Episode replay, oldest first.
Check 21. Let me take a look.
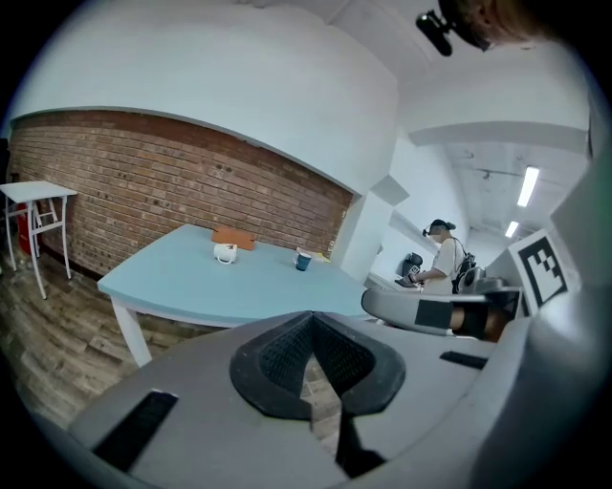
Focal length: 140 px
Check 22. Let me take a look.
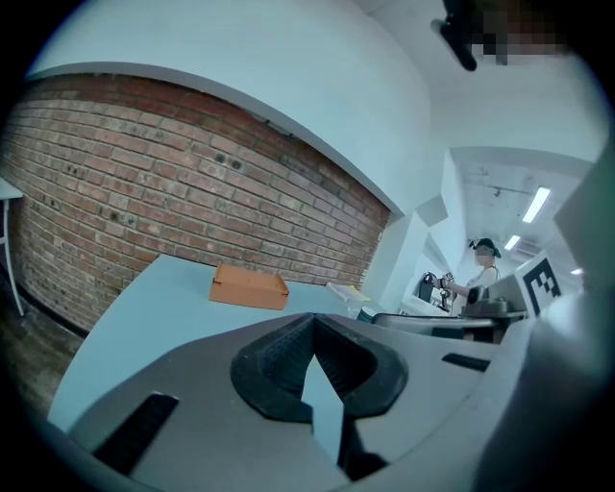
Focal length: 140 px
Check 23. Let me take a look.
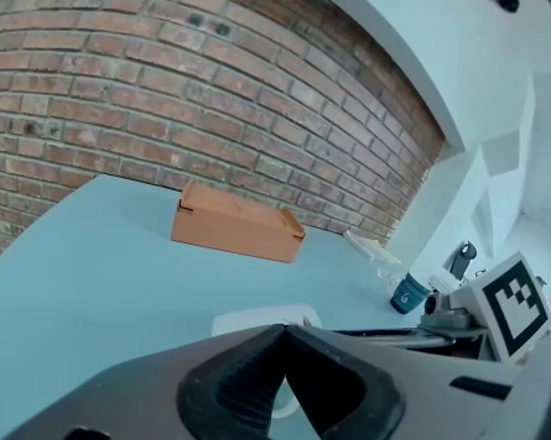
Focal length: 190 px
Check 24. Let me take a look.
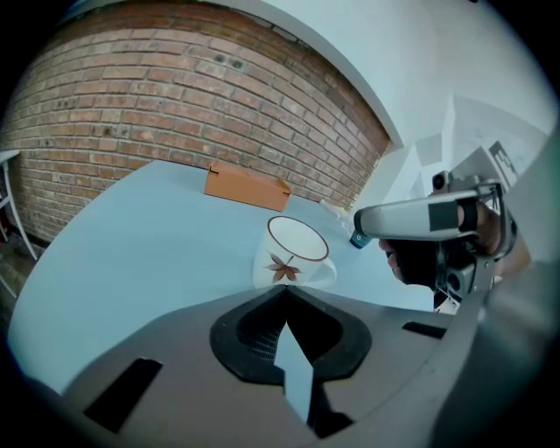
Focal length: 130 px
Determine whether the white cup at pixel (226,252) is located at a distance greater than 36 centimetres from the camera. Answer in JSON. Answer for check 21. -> {"value": true}
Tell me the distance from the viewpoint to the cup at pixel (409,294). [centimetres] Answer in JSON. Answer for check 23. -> {"value_cm": 35.5}
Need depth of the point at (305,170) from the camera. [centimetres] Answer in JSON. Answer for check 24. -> {"value_cm": 65.2}
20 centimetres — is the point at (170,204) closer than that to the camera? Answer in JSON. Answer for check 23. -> {"value": false}
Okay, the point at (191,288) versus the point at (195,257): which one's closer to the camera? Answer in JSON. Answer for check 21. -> {"value": "point at (191,288)"}
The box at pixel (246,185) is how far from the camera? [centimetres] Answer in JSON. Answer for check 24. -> {"value_cm": 33.9}
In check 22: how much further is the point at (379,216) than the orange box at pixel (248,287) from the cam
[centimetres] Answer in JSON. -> {"value_cm": 57.6}
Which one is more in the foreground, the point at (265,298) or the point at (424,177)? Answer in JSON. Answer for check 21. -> {"value": "point at (265,298)"}
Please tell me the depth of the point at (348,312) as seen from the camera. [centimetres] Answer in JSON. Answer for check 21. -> {"value_cm": 53.2}
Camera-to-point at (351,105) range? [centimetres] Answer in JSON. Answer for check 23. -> {"value_cm": 52.8}
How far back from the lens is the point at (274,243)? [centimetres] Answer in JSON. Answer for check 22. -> {"value_cm": 66.3}
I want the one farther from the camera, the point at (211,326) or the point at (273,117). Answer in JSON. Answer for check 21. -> {"value": "point at (273,117)"}
